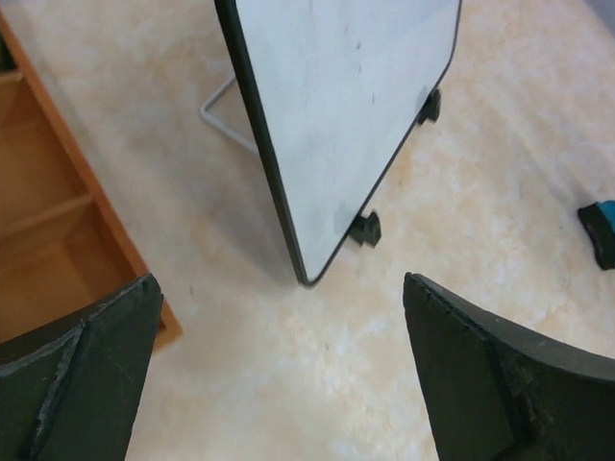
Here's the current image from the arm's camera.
* **less depth (the spot at pixel 306,138 vs the spot at pixel 514,267):** spot at pixel 306,138
* **larger camera distance the spot at pixel 614,343 or the spot at pixel 383,325:** spot at pixel 614,343
* **the spot at pixel 605,258 range from camera (centimetres):** 44.8
* **distance from the spot at pixel 605,258 to the spot at pixel 614,343 (centimetres):** 8.6
* **the spot at pixel 102,389 z-depth (centimetres):** 9.6
* **depth of the spot at pixel 559,428 (centimetres):** 6.9
